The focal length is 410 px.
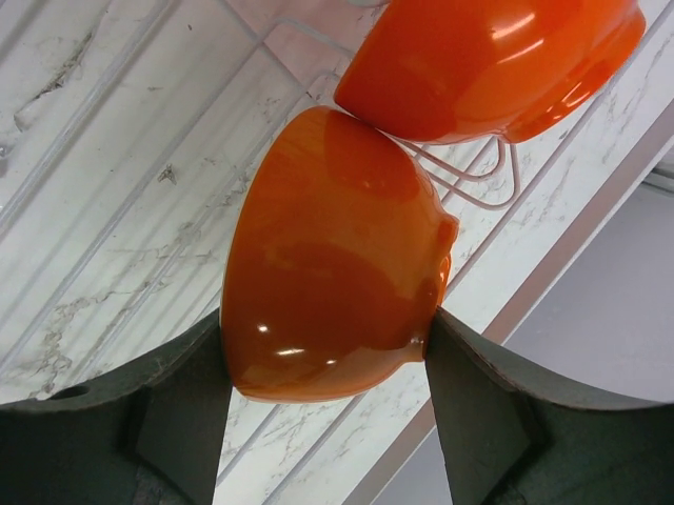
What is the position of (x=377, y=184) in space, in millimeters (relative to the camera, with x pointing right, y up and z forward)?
(12, 20, 120)

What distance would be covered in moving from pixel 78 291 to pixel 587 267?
59.9cm

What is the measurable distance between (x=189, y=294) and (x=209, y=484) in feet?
0.404

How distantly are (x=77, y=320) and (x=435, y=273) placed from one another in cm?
16.5

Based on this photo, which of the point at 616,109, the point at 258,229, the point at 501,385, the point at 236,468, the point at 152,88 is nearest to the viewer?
the point at 501,385

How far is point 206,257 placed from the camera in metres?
0.212

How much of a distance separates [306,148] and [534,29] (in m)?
0.066

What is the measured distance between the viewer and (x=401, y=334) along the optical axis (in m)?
0.124

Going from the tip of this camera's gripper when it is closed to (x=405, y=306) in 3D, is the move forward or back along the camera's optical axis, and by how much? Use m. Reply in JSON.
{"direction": "back", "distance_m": 0.027}

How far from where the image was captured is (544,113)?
0.408 ft

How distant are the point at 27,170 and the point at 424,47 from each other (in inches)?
5.74

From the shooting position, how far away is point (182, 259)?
205 millimetres

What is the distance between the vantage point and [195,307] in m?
0.223

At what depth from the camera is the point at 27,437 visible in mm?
47

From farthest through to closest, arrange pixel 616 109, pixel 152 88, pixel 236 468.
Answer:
pixel 616 109, pixel 236 468, pixel 152 88

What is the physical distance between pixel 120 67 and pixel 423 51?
0.373 feet

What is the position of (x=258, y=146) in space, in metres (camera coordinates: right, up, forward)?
(-0.037, 0.051, 0.198)

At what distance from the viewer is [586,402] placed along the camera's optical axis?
0.061 meters

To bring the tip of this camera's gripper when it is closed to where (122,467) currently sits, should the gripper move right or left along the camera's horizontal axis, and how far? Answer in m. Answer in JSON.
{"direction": "left", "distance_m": 0.033}

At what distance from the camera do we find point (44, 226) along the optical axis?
0.163m

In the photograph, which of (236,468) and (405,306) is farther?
(236,468)

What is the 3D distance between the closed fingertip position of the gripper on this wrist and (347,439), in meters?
0.298

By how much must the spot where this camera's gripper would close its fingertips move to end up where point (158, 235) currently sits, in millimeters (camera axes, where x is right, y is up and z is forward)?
(-80, 29, 42)

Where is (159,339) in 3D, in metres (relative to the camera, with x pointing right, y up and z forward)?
(-0.094, -0.046, 0.220)

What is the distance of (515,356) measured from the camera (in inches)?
3.70

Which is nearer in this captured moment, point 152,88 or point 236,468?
point 152,88

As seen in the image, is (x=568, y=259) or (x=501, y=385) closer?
(x=501, y=385)
